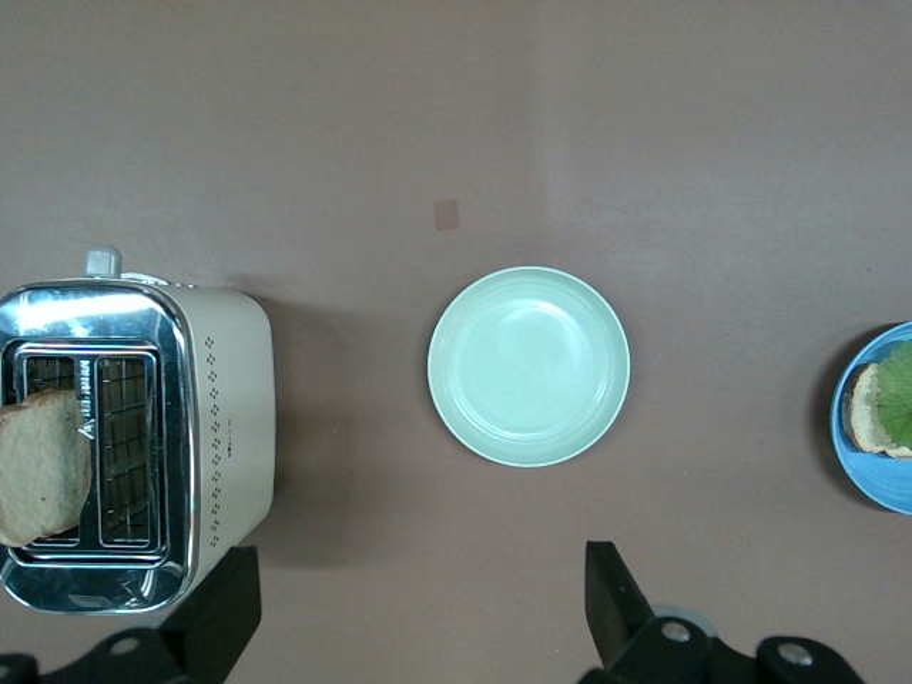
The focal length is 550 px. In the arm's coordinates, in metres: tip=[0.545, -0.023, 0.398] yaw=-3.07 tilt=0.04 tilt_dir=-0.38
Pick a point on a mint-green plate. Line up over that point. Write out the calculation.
Mint-green plate: at (530, 355)
Spot straight below the gripper: (464, 382)
Error right in the picture ~ 0.067 m
Error up in the picture ~ 0.025 m
Picture right, in the arm's axes = (cos(yaw), sin(yaw)) = (cos(-3.07), sin(-3.07)) = (-0.997, -0.072)
Picture up, in the arm's axes = (-sin(yaw), cos(yaw)) = (0.072, -0.997)
Move = error right * picture right + error up * picture up = 0.067 * (-0.997, -0.072) + 0.025 * (0.072, -0.997) = (-0.065, -0.030) m
Goal = tip + move = (0.545, -0.023) + (-0.065, -0.030) = (0.480, -0.053) m
Length of the move = sqrt((-0.065)**2 + (-0.030)**2) = 0.072 m
Lined up before moving (within 0.02 m)? 0.072 >= 0.02, so no
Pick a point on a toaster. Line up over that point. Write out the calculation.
Toaster: at (166, 362)
Spot straight below the gripper: (464, 382)
Error right in the picture ~ -0.207 m
Error up in the picture ~ 0.040 m
Picture right, in the arm's axes = (cos(yaw), sin(yaw)) = (cos(-3.07), sin(-3.07)) = (-0.997, -0.072)
Picture up, in the arm's axes = (-sin(yaw), cos(yaw)) = (0.072, -0.997)
Move = error right * picture right + error up * picture up = -0.207 * (-0.997, -0.072) + 0.040 * (0.072, -0.997) = (0.209, -0.025) m
Goal = tip + move = (0.545, -0.023) + (0.209, -0.025) = (0.754, -0.048) m
Length of the move = sqrt(0.209**2 + (-0.025)**2) = 0.210 m
Lined up before moving (within 0.02 m)? 0.210 >= 0.02, so no
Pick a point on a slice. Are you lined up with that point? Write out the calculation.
Slice: at (46, 456)
Spot straight below the gripper: (464, 382)
Error right in the picture ~ -0.292 m
Error up in the picture ~ -0.025 m
Picture right, in the arm's axes = (cos(yaw), sin(yaw)) = (cos(-3.07), sin(-3.07)) = (-0.997, -0.072)
Picture up, in the arm's axes = (-sin(yaw), cos(yaw)) = (0.072, -0.997)
Move = error right * picture right + error up * picture up = -0.292 * (-0.997, -0.072) + (-0.025) * (0.072, -0.997) = (0.289, 0.046) m
Goal = tip + move = (0.545, -0.023) + (0.289, 0.046) = (0.834, 0.023) m
Length of the move = sqrt(0.289**2 + 0.046**2) = 0.293 m
Lined up (within 0.02 m)? 0.293 >= 0.02, so no
